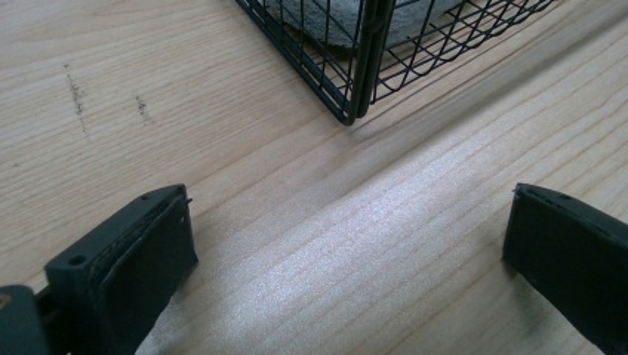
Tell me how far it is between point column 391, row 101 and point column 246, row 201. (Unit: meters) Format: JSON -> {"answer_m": 0.066}
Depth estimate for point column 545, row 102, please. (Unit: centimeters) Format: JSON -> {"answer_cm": 12.2}
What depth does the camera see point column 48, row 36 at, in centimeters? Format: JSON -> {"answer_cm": 14.1}
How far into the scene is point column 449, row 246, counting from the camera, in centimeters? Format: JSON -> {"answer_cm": 9.8}
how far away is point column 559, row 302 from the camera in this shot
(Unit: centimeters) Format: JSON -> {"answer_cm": 7.3}
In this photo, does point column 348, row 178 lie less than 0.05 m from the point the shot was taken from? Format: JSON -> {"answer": false}
